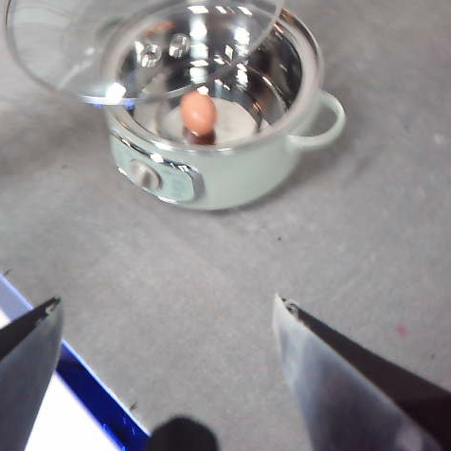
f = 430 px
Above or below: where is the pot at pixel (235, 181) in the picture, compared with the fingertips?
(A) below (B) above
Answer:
(B)
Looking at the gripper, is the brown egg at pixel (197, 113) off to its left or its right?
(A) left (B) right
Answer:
(B)
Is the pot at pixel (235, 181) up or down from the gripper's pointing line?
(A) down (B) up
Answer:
(A)
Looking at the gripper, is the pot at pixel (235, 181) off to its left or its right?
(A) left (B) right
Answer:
(B)
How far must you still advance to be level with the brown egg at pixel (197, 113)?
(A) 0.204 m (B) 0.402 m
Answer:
(B)
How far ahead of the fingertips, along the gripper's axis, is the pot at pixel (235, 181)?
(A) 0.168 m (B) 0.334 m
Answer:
(B)
